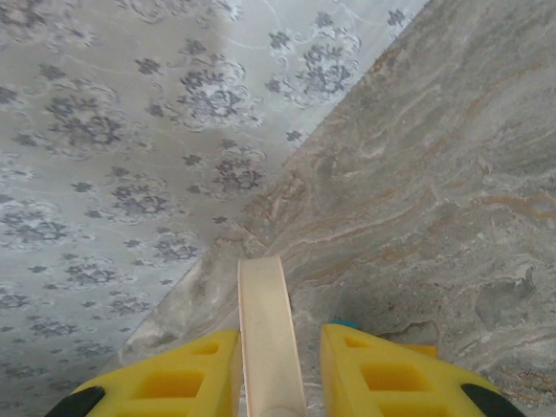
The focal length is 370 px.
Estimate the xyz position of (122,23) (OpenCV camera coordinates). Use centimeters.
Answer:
(-9.0, -10.7, 21.2)

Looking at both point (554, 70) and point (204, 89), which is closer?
point (554, 70)

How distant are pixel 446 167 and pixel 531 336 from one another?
101 mm

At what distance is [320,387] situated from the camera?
260 millimetres

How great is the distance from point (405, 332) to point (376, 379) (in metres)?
0.17

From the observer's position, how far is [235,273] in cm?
35.8

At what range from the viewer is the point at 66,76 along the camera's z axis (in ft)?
0.74

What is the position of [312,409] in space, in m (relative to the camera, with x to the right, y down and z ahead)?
(0.024, 0.141, 0.261)

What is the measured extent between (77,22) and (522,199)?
258 millimetres

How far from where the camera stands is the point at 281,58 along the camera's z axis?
260 mm

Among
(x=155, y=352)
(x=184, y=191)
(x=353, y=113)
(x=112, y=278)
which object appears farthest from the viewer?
(x=155, y=352)

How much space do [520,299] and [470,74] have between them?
135mm

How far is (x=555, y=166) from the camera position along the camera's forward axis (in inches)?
7.26

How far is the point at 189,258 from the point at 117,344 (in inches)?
8.12

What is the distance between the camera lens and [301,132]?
318mm

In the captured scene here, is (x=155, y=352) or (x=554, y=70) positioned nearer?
(x=554, y=70)

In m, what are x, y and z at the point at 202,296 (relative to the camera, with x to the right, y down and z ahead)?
(-0.080, 0.093, 0.394)

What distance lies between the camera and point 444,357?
20.5 centimetres

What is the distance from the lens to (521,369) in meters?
0.18

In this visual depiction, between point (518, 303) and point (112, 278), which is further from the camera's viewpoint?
point (112, 278)

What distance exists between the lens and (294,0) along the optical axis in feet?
0.76

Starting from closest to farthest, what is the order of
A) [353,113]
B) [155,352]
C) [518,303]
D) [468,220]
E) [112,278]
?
[518,303], [468,220], [353,113], [112,278], [155,352]
